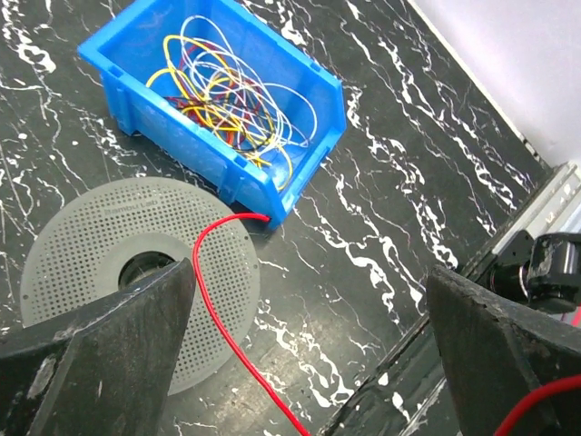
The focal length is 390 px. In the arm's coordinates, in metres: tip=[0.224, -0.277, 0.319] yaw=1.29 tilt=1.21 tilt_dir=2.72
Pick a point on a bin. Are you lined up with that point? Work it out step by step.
Bin: pixel (299, 164)
Going straight down, the gripper lands at: (221, 313)
Error right in the picture ~ 0.090 m
Error up in the picture ~ 0.187 m
Picture right, in the arm's axes = (cos(yaw), sin(yaw)) = (cos(1.29), sin(1.29)) = (0.277, 0.961)
Picture up, in the arm's axes = (-sin(yaw), cos(yaw)) = (-0.961, 0.277)
Move = error right * picture right + error up * picture up = 0.090 * (0.277, 0.961) + 0.187 * (-0.961, 0.277) = (-0.155, 0.138) m
Target = tip + move = (0.224, -0.277) + (-0.155, 0.138) = (0.069, -0.139) m
Length of the move = sqrt((-0.155)**2 + 0.138**2) = 0.208 m
Lined up (within 0.02 m)? 0.208 >= 0.02, so no
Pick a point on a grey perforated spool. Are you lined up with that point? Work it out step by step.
Grey perforated spool: pixel (71, 245)
Going straight down, the gripper lands at: (221, 313)
Error right in the picture ~ -0.131 m
Error up in the picture ~ 0.053 m
Picture right, in the arm's axes = (cos(yaw), sin(yaw)) = (cos(1.29), sin(1.29)) = (0.277, 0.961)
Picture up, in the arm's axes = (-sin(yaw), cos(yaw)) = (-0.961, 0.277)
Move = error right * picture right + error up * picture up = -0.131 * (0.277, 0.961) + 0.053 * (-0.961, 0.277) = (-0.087, -0.111) m
Target = tip + move = (0.224, -0.277) + (-0.087, -0.111) = (0.137, -0.388) m
Length of the move = sqrt((-0.087)**2 + (-0.111)**2) = 0.141 m
Lined up (within 0.02 m)? 0.141 >= 0.02, so no
